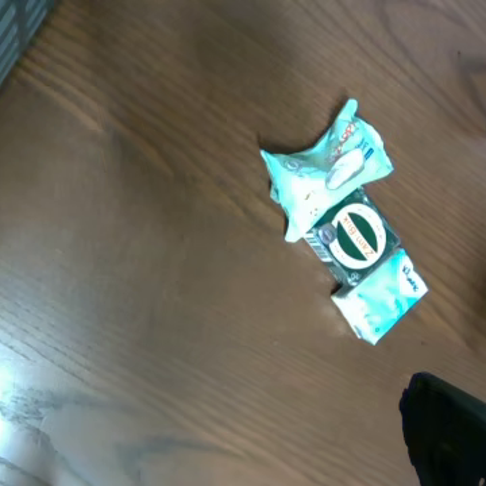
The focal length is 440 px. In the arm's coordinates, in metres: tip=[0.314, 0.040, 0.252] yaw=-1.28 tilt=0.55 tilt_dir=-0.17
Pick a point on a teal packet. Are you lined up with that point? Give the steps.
Teal packet: at (316, 174)
Spot straight below the gripper: (98, 296)
Gap right in the picture ≈ 0.166 m
Gap up in the picture ≈ 0.098 m
Picture right, in the arm's axes = (cos(yaw), sin(yaw)) = (cos(-1.28), sin(-1.28)) = (0.287, -0.958)
Picture up, in the arm's axes = (-sin(yaw), cos(yaw)) = (0.958, 0.287)
Move = gap right · picture right + gap up · picture up = 0.166 · (0.287, -0.958) + 0.098 · (0.958, 0.287) = (0.142, -0.131) m
Target = tip + move = (0.314, 0.040) + (0.142, -0.131) = (0.456, -0.091) m
Distance to move = √(0.142² + (-0.131)²) = 0.193 m
Lined up (within 0.02 m)? 0.193 ≥ 0.02, so no
